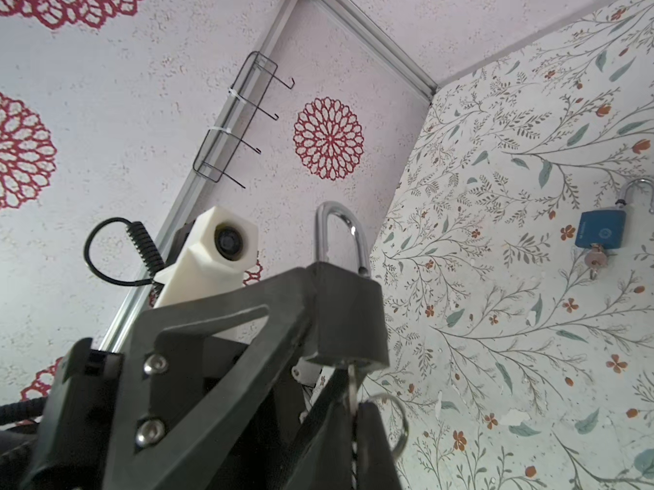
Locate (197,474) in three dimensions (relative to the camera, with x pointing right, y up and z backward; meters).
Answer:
(-0.037, -0.063, -0.101)

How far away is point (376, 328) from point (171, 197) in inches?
23.92

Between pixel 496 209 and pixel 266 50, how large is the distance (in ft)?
1.684

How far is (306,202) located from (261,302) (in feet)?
2.054

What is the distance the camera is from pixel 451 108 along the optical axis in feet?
2.128

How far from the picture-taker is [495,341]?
1.213 ft

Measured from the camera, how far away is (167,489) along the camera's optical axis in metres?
0.097

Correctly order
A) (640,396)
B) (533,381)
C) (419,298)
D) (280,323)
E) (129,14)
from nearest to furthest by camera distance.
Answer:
(280,323), (640,396), (533,381), (419,298), (129,14)

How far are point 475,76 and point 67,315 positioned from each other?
2.757 feet

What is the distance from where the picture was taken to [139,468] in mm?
99

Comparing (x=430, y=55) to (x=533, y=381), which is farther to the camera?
(x=430, y=55)

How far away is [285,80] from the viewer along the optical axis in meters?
0.689

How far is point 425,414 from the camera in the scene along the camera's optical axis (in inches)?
16.40

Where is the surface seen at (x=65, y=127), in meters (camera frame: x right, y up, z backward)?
(-0.419, 0.179, -0.565)

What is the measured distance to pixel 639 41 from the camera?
1.153ft

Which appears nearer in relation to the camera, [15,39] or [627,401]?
[627,401]

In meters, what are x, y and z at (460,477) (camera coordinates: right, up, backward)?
(0.145, -0.233, -0.346)

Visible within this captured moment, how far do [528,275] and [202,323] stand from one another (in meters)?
0.371

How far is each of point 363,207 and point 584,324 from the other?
0.531 meters

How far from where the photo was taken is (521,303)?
35.9cm

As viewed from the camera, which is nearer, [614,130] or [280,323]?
[280,323]

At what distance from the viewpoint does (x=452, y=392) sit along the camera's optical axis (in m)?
0.395

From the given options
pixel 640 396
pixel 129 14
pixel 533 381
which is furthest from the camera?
pixel 129 14
